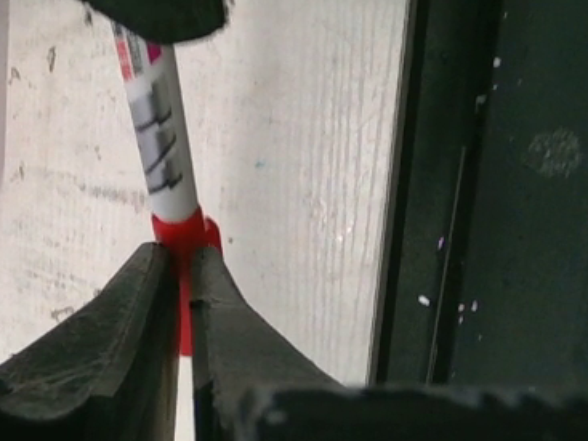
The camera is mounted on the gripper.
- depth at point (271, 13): 0.26 m
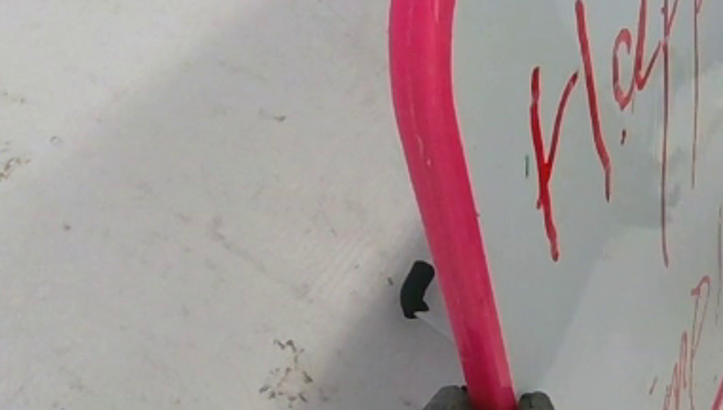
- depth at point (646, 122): 0.18 m
